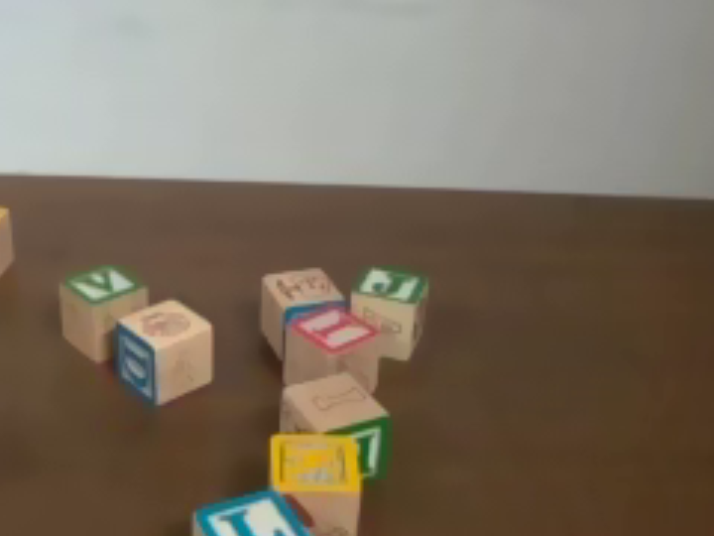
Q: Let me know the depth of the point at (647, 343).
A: 49.0 centimeters
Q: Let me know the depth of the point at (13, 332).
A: 45.1 centimeters
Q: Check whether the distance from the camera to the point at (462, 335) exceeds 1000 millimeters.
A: no
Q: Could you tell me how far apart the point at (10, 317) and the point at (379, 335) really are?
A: 18.2 centimeters
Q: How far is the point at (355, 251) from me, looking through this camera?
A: 55.5 centimeters
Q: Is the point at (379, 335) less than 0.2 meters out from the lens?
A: no
